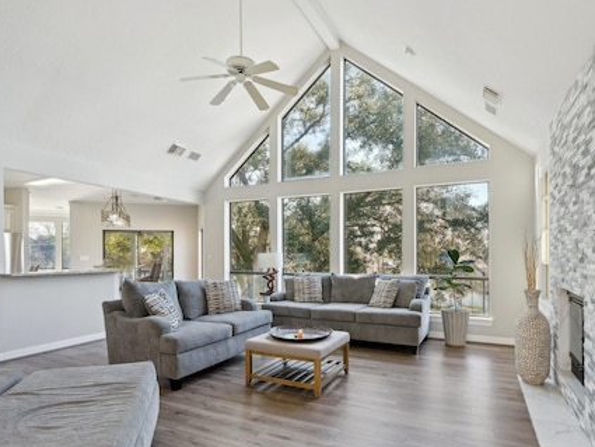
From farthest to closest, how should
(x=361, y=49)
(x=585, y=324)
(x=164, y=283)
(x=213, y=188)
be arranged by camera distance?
(x=213, y=188) → (x=361, y=49) → (x=164, y=283) → (x=585, y=324)

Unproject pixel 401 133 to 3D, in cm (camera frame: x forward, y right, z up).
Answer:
(627, 168, 143)

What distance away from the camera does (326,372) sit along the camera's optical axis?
12.5 ft

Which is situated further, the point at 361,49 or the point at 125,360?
the point at 361,49

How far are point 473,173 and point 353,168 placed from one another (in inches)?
75.3

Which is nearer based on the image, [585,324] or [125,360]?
[585,324]

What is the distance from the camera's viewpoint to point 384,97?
6.48 m

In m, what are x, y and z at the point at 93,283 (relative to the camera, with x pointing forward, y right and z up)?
(5.65, -3.00, -0.90)

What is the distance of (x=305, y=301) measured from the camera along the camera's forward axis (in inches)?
235

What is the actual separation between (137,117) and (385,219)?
158 inches

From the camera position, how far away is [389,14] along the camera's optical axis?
410 cm

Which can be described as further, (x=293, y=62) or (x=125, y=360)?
(x=293, y=62)

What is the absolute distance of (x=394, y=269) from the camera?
614cm

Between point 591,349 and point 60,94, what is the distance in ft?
18.3

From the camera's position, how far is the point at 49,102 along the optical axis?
4.58m

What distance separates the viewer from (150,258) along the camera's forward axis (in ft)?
30.9

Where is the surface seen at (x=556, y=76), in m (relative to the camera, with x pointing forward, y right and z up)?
(3.04, 2.03, 1.14)

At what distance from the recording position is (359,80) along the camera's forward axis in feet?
22.0

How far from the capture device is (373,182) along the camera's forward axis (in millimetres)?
6351

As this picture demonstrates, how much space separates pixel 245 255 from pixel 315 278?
201cm

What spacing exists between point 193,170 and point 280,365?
447cm

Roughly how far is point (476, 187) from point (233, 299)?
3.88 metres

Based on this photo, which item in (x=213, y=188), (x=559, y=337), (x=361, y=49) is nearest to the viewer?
(x=559, y=337)
